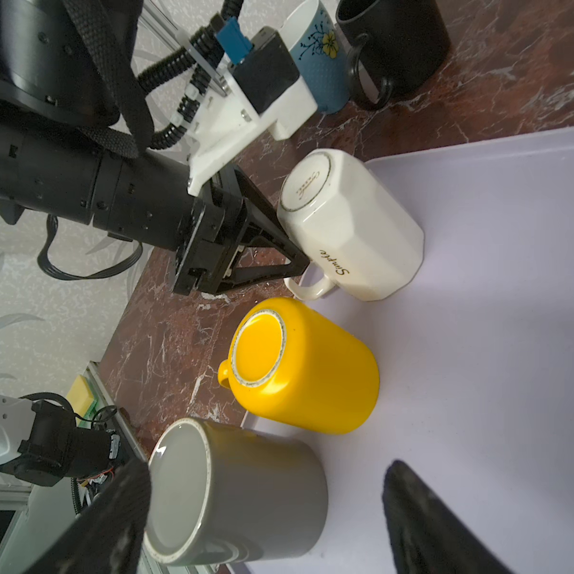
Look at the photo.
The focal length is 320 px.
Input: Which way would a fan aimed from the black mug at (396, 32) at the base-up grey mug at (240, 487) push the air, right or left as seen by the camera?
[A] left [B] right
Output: [A]
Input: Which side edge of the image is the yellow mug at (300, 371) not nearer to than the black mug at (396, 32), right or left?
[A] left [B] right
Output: [B]
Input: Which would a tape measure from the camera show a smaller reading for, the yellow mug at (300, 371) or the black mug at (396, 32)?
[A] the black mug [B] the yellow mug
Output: [B]
